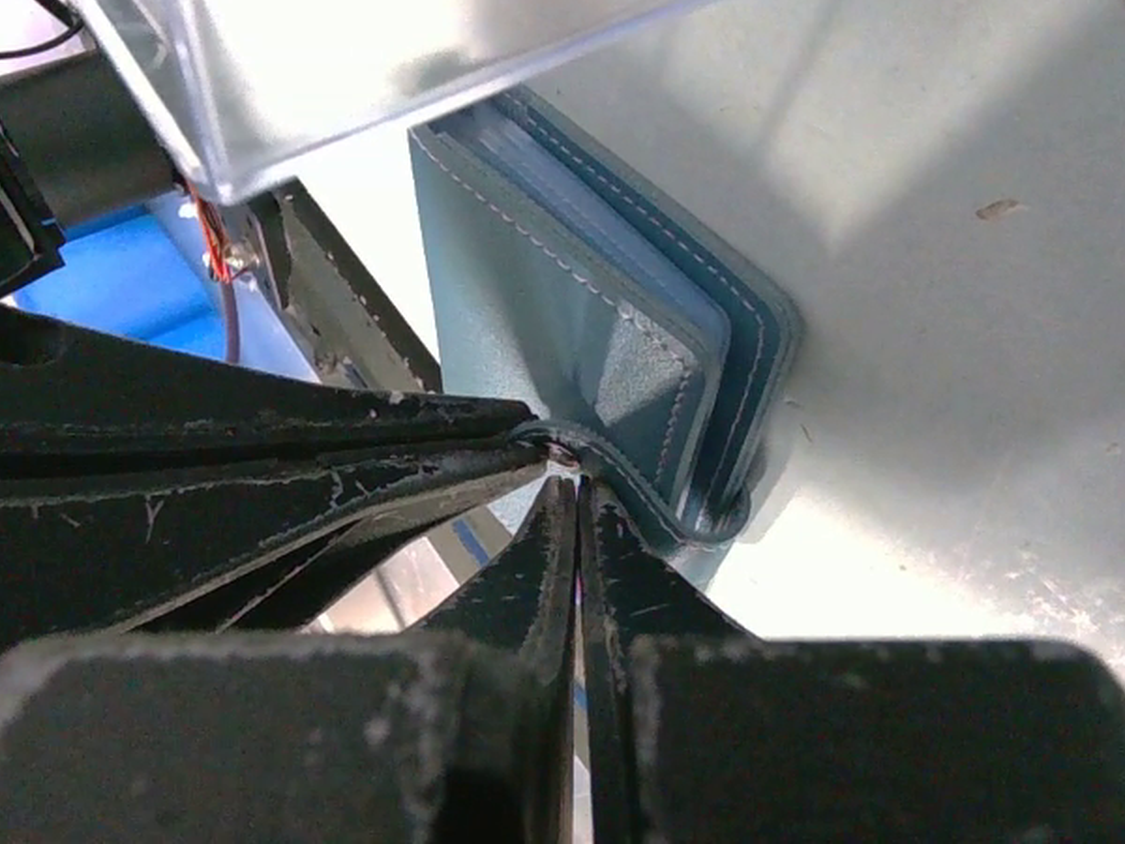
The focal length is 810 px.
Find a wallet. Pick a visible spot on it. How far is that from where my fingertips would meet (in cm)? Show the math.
Where the fingertips would meet: pixel (581, 490), depth ≈ 14.9 cm
Wallet: pixel (614, 323), depth ≈ 11.1 cm
Forward = object depth - fingertip depth = 11.1 - 14.9 = -3.8 cm
Right of the fingertips ≈ 0.5 cm
Down from the fingertips ≈ -2.7 cm
Straight-line distance = sqrt(forward^2 + right^2 + down^2) = sqrt((-3.8)^2 + 0.5^2 + (-2.7)^2) = 4.7 cm
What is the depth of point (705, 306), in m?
0.107
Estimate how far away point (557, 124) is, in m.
0.123
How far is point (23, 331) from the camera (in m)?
0.093
